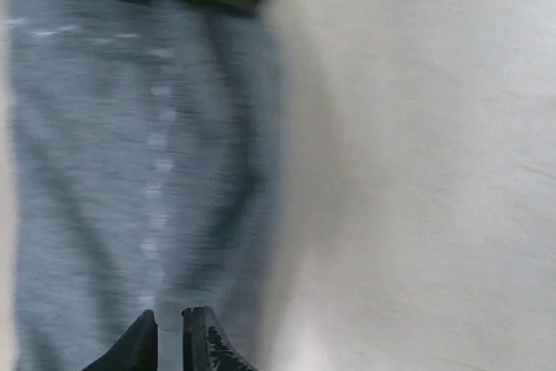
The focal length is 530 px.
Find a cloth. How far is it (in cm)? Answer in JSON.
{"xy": [146, 74], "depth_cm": 20.3}
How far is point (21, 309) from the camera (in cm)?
23.4
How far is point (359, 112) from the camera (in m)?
0.19
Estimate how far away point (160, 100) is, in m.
0.20
